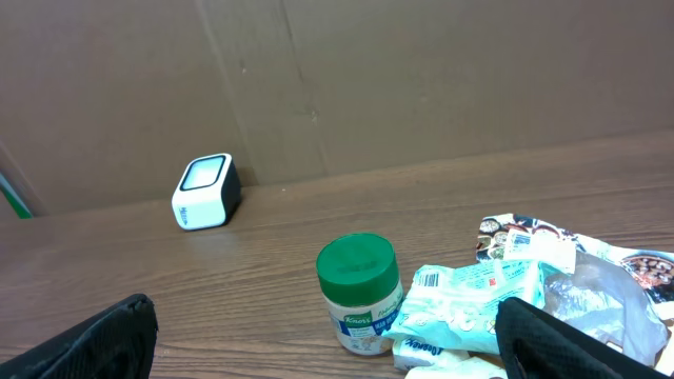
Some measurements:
Operator: How wide is the green-lidded jar, for grasping purposes?
(a) 3.5 cm
(b) 6.2 cm
Robot: b
Operator: what length is the green-lidded jar
(a) 10.2 cm
(b) 5.2 cm
Robot: a
Operator: Calculate the distance from the pale teal packet at (463, 306) to the green-lidded jar at (360, 293).
(a) 10.6 cm
(b) 7.3 cm
Robot: b
